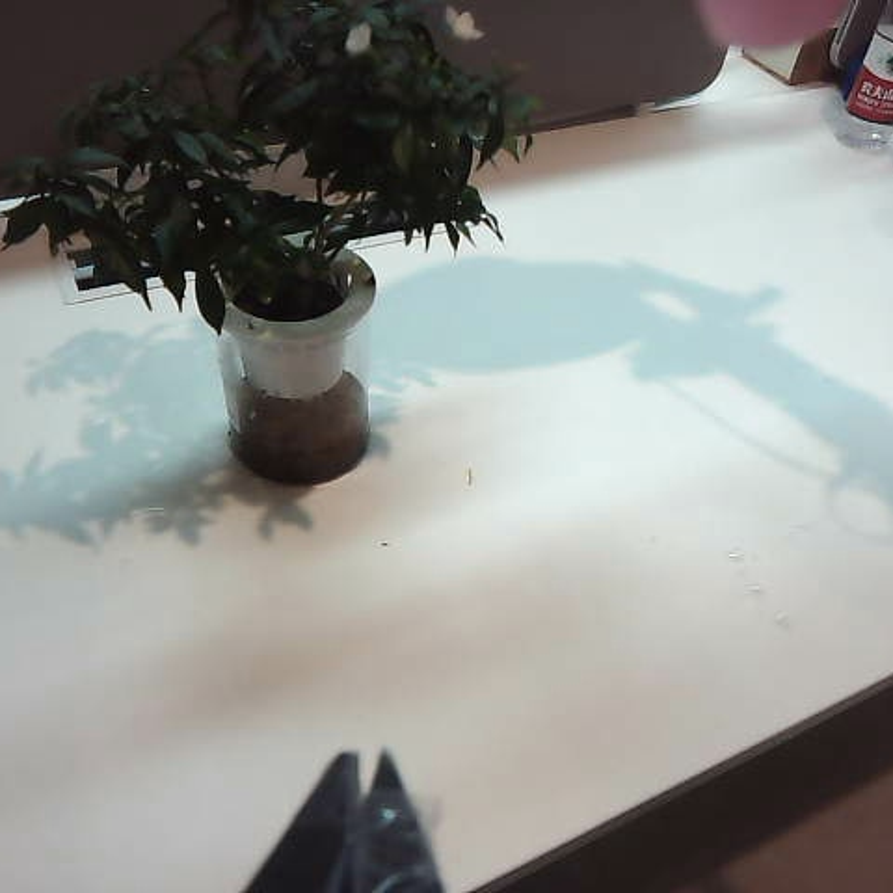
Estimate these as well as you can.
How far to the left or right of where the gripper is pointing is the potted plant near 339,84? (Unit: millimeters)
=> left: 49
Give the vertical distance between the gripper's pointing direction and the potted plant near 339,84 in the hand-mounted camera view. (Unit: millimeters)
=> up: 33
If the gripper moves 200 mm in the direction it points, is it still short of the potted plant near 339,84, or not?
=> yes
